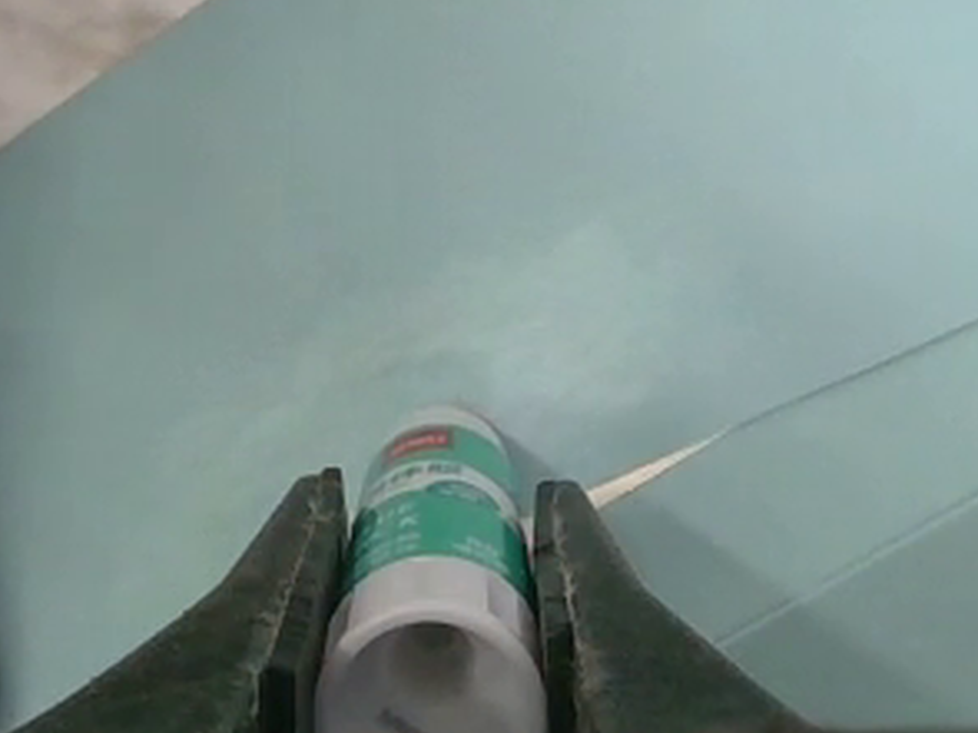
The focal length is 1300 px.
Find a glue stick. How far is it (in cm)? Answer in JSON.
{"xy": [429, 694], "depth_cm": 10.7}
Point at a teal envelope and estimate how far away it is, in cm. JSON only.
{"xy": [740, 97], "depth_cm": 16.8}
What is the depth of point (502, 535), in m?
0.126
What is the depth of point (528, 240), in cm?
17.4
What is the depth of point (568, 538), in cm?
12.4
